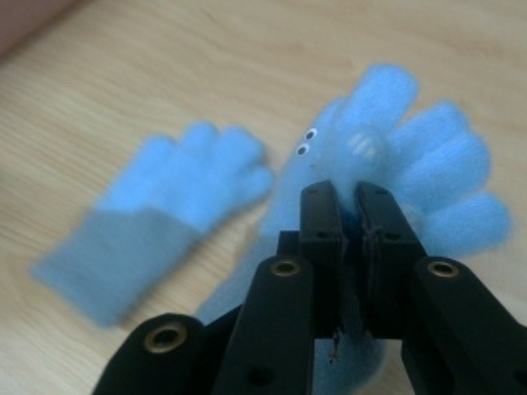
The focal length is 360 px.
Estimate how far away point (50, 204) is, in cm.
21.2
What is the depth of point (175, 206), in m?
0.193
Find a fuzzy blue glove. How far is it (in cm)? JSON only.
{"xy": [193, 178], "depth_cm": 20.4}
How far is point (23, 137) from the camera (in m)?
0.239
